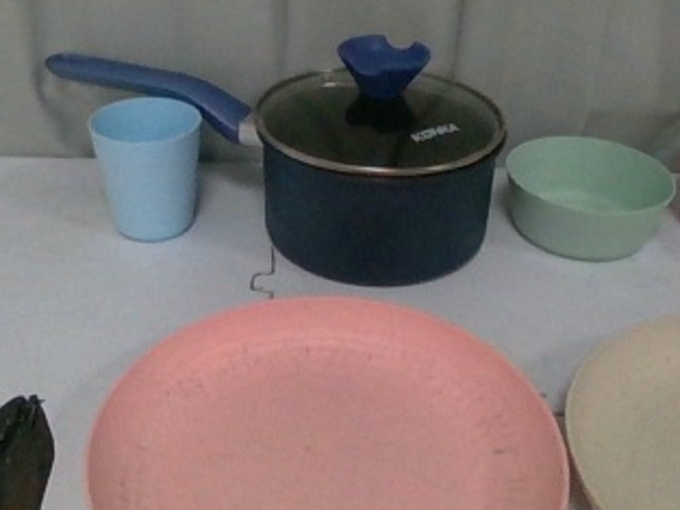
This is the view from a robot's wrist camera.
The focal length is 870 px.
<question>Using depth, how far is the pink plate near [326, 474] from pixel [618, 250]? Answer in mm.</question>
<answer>284 mm</answer>
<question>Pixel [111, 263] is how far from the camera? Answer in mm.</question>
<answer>589 mm</answer>
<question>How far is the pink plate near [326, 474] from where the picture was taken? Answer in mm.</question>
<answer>438 mm</answer>
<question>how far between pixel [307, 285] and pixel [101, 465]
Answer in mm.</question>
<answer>209 mm</answer>
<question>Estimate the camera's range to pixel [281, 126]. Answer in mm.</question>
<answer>567 mm</answer>
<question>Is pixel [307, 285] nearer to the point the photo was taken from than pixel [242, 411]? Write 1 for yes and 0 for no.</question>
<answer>0</answer>
